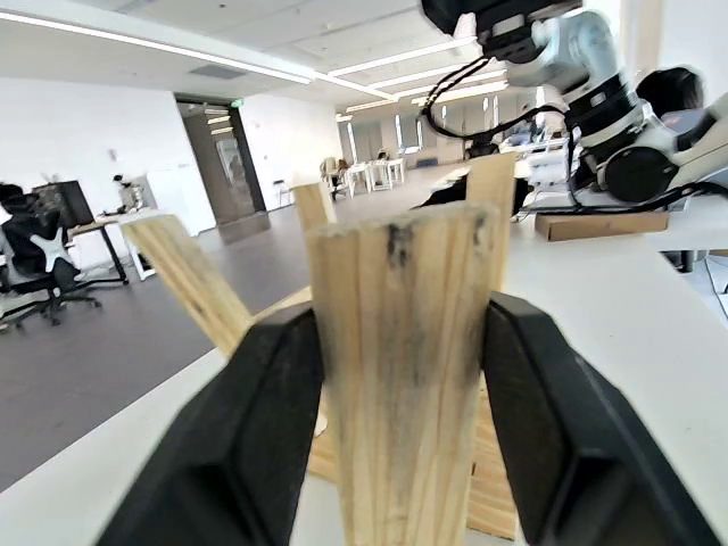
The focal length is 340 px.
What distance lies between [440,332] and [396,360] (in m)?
0.01

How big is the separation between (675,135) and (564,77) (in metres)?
0.14

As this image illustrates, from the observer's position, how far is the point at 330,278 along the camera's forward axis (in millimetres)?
77

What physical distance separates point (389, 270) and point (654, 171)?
1.395 ft

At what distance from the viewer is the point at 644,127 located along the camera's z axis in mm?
362

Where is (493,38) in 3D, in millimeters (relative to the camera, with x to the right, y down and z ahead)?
(93, -218, 297)

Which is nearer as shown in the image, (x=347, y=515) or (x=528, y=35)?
(x=347, y=515)

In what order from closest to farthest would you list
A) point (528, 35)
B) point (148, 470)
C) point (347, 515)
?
point (148, 470) → point (347, 515) → point (528, 35)

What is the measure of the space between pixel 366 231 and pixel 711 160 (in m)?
0.45

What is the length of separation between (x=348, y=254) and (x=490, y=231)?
3.1 centimetres

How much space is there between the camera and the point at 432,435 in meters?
0.09

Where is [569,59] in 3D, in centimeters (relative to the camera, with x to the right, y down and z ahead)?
(17.9, -22.4, 33.4)

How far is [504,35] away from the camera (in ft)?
0.96

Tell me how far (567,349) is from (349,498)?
0.08m

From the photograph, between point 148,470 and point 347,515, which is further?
point 347,515

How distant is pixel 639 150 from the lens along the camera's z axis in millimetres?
364

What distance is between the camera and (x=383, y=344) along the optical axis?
0.08 metres

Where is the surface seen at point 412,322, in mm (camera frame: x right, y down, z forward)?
(7, 7, 80)

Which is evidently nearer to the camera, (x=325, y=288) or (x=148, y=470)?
(x=148, y=470)

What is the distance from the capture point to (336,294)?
0.08 metres

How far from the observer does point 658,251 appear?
1.986 ft

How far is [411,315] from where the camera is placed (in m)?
0.08

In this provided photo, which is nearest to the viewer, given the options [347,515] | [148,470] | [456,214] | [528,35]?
[148,470]
